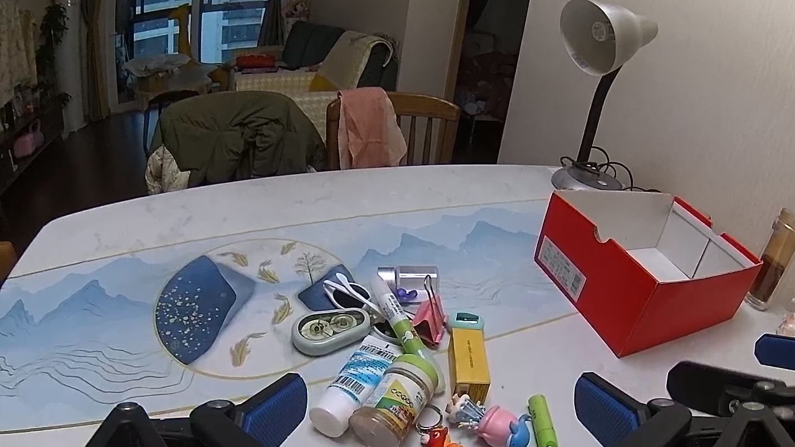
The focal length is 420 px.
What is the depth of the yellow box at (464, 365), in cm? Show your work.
True span: about 3.5 cm
Opposite edges: (450, 368), (487, 362)
Span in pixels = sqrt((487 - 450)^2 + (368 - 362)^2) = 37 px
Depth = focal length * true span / span in pixels = 420 * 3.5 / 37 = 39.7 cm
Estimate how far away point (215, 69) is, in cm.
315.5
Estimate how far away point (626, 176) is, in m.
1.005
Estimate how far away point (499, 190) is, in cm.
78.4
